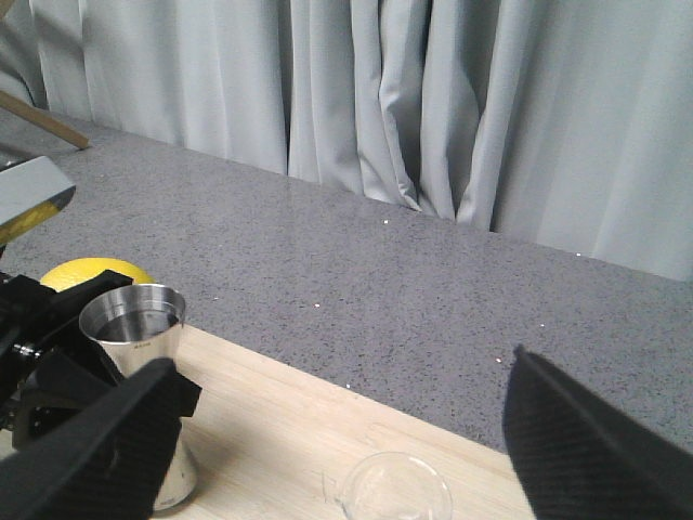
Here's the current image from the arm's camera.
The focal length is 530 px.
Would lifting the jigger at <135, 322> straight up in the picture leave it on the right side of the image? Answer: No.
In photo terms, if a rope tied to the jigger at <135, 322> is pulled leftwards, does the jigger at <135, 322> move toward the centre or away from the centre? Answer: Away from the centre.
